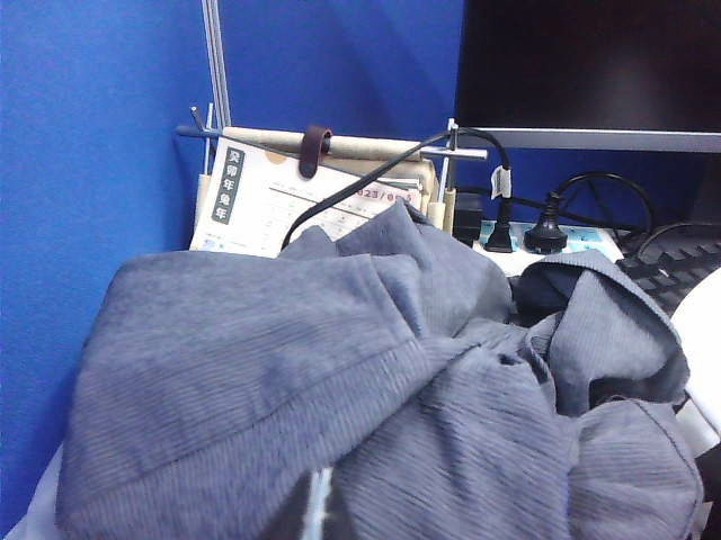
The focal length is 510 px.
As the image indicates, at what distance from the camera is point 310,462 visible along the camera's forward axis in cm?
13.8

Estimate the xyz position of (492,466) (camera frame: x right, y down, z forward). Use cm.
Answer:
(3.4, 5.4, 14.1)

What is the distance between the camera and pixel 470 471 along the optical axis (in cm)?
14.1

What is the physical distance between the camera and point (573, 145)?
43.6cm

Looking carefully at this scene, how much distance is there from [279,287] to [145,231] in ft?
0.703

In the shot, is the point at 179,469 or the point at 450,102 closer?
the point at 179,469

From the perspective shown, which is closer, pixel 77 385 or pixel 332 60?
pixel 77 385

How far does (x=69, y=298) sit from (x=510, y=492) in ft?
0.839

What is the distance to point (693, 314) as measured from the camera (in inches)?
12.97

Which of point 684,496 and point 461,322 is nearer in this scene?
point 684,496

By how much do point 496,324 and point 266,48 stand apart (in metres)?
0.423

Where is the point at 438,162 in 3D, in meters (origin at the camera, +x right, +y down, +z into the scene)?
(0.053, -0.084, 0.392)

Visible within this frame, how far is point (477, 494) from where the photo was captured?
138 millimetres

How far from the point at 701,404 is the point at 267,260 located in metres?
0.239

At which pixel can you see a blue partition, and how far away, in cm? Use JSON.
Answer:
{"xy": [103, 135], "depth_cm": 31.9}

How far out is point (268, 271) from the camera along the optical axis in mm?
228

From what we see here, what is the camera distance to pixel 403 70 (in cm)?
54.3

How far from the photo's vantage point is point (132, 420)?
16.1 centimetres
